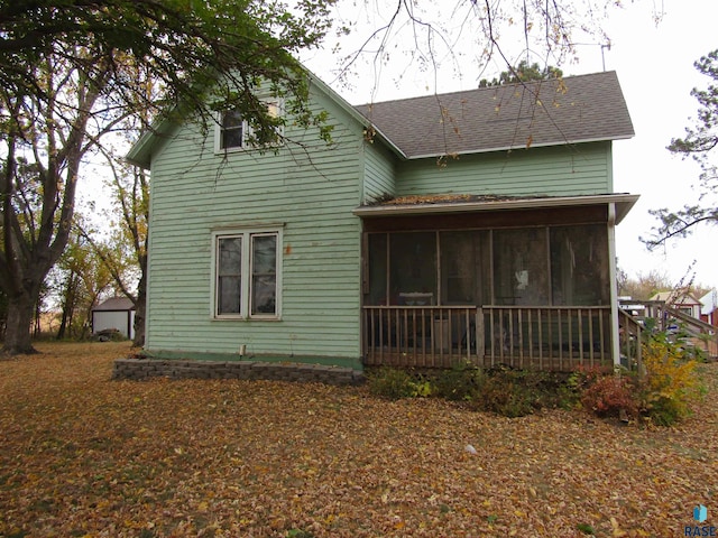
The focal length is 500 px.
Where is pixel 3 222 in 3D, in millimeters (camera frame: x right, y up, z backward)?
(-11553, 1515, -16188)

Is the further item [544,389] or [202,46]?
[544,389]

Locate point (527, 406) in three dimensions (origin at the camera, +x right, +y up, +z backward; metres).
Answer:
(2.40, -1.96, -7.08)

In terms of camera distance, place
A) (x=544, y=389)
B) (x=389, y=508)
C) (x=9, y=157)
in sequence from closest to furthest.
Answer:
(x=389, y=508)
(x=544, y=389)
(x=9, y=157)

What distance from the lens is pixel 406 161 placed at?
10.9 meters

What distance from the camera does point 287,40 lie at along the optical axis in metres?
6.46

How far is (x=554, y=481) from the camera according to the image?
4660 mm

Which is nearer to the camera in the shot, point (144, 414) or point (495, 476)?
point (495, 476)

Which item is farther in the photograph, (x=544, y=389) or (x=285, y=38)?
(x=544, y=389)

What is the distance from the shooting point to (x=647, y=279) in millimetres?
56406

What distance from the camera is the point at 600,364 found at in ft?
24.8

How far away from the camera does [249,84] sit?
7344 mm

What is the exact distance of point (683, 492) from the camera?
14.4 ft

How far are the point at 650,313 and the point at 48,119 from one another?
599 inches

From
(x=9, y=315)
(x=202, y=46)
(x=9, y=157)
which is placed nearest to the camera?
(x=202, y=46)

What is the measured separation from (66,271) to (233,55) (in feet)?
89.8

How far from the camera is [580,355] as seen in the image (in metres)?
7.63

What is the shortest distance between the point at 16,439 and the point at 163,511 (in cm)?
310

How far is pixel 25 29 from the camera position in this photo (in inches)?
217

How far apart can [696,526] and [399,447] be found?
2.81 m

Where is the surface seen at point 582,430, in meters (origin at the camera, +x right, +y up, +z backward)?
(2.85, -2.06, -6.33)

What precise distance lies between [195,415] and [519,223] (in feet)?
19.5

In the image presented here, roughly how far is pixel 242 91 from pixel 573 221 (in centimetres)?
552
